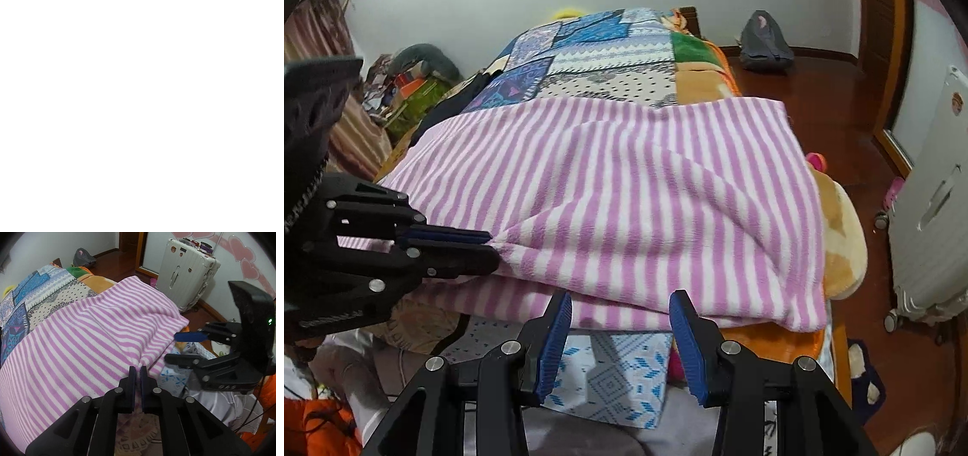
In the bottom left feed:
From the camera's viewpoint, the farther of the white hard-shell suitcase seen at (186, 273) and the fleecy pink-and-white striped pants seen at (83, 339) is the white hard-shell suitcase.
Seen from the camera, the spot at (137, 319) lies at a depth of 20.7 centimetres.
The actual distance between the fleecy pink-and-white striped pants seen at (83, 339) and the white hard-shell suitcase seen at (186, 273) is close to 74.6 centimetres.
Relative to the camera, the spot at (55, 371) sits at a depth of 10.6 centimetres.
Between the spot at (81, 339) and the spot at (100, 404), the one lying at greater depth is the spot at (81, 339).
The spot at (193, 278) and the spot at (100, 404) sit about 78.0 centimetres from each other.
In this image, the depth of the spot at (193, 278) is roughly 54.0 centimetres.
